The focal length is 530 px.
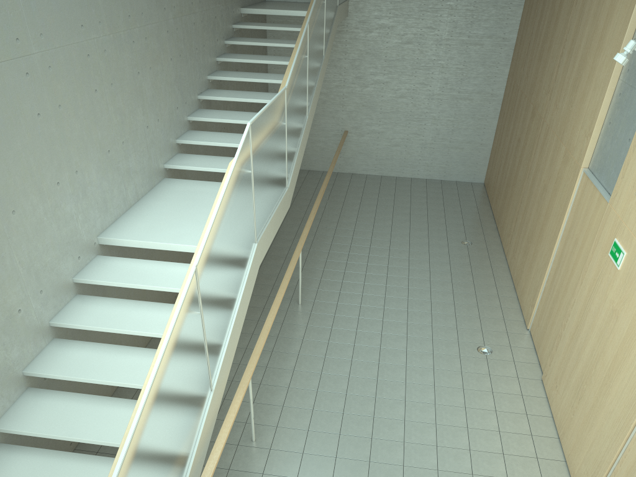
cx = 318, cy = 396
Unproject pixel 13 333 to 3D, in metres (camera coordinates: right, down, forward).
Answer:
(-2.32, -0.48, 4.02)

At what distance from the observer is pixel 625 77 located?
194 inches

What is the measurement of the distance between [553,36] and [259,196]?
5483mm

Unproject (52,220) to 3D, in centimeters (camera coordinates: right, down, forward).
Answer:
(-218, -145, 433)

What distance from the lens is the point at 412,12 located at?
9.70 meters

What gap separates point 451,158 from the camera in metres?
11.2

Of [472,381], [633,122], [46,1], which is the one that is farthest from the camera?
[472,381]

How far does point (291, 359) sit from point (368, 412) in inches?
48.9

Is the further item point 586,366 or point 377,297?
point 377,297

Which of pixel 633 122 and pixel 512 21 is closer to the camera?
pixel 633 122

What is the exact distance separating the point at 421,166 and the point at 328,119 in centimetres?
220

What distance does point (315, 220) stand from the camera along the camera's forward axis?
954cm

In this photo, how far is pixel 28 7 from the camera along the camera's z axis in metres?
3.78

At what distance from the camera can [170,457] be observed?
3.31 meters

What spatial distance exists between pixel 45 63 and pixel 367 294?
4.59 meters

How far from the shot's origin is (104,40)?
4774 millimetres

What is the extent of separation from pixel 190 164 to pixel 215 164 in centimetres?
29

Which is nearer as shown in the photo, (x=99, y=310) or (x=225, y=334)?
(x=225, y=334)

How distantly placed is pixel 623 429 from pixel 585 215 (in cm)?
255

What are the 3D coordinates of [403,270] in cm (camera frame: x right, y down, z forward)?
(132, -194, 813)

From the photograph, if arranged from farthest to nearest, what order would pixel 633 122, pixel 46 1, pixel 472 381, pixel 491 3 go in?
pixel 491 3 > pixel 472 381 > pixel 633 122 > pixel 46 1

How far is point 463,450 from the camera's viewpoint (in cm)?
520

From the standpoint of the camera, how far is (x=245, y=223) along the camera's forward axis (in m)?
4.44
